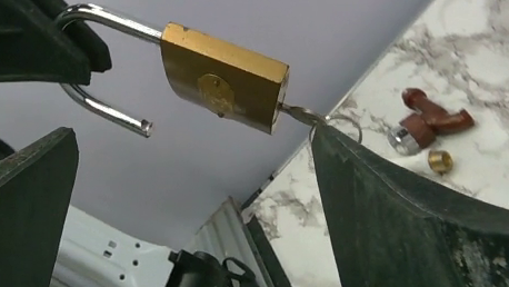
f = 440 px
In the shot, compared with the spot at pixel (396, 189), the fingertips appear higher.
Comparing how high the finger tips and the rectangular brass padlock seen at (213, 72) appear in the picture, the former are lower.
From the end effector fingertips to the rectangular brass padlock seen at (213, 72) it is 2.8 cm.
